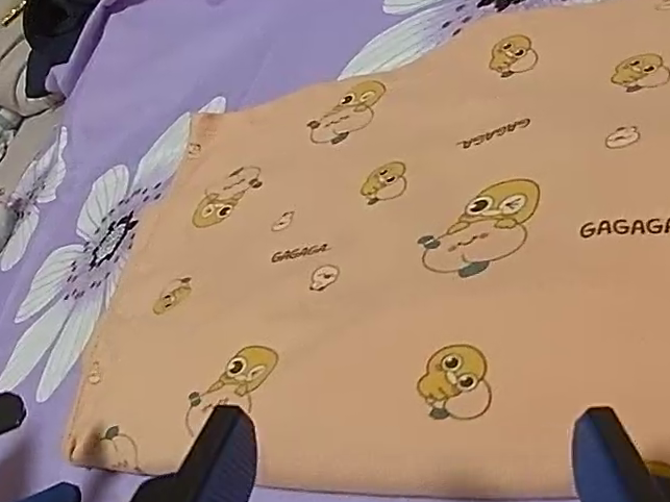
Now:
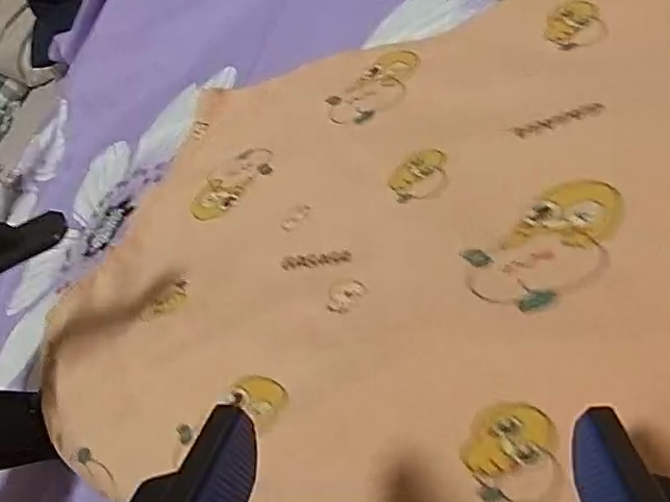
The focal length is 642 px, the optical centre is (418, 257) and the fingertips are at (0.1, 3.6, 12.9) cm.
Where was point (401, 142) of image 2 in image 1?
[370, 157]
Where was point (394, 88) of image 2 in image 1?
[365, 112]
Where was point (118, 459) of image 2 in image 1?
[130, 427]
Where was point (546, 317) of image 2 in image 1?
[480, 280]
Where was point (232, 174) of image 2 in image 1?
[227, 188]
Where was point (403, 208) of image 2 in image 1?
[371, 208]
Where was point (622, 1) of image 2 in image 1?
[552, 34]
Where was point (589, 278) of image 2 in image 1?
[513, 250]
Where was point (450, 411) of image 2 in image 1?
[408, 357]
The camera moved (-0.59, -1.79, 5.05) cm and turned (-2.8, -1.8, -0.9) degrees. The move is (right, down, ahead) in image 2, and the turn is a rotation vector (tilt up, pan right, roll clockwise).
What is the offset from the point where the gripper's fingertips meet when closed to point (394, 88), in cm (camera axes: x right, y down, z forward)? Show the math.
Same point in image 1: (365, 112)
Lens distortion: too large to triangulate
Depth by eye ~ 28.4 cm
Right of the camera ~ -1.1 cm
Down from the camera ~ -7.7 cm
Offset = (right, down, depth) - fingertips = (-1.1, -7.7, 28.4) - (0.1, 3.6, 12.9) = (-1.2, -11.3, 15.5) cm
Is that point where the fingertips would close? no
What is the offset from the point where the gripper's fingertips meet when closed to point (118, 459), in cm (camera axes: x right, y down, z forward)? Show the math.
Same point in image 1: (130, 427)
Lens distortion: too large to triangulate
Depth by eye ~ 22.6 cm
Right of the camera ~ -12.0 cm
Down from the camera ~ 8.1 cm
Offset = (right, down, depth) - fingertips = (-12.0, 8.1, 22.6) - (0.1, 3.6, 12.9) = (-12.1, 4.5, 9.7) cm
Is that point where the fingertips would close? no
